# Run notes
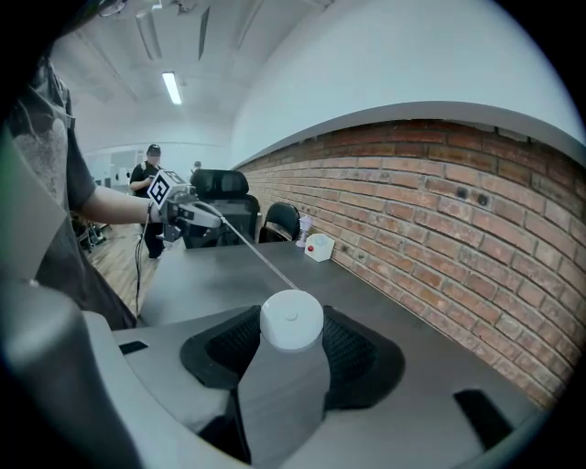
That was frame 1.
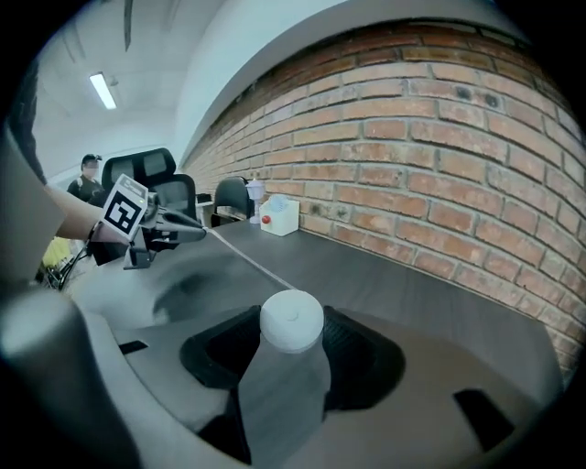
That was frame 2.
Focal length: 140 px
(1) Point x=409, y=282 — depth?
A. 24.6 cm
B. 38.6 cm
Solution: A
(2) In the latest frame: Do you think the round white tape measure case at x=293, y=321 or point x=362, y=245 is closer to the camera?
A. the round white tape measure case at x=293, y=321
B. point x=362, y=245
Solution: A
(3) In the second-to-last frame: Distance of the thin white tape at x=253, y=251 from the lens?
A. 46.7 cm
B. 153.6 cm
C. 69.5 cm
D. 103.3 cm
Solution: C
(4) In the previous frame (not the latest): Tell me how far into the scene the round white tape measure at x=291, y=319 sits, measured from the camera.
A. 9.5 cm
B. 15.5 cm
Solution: A
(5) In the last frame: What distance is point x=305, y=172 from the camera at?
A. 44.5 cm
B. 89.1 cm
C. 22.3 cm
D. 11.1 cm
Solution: A
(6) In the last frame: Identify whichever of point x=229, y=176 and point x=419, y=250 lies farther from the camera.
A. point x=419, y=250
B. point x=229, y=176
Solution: B
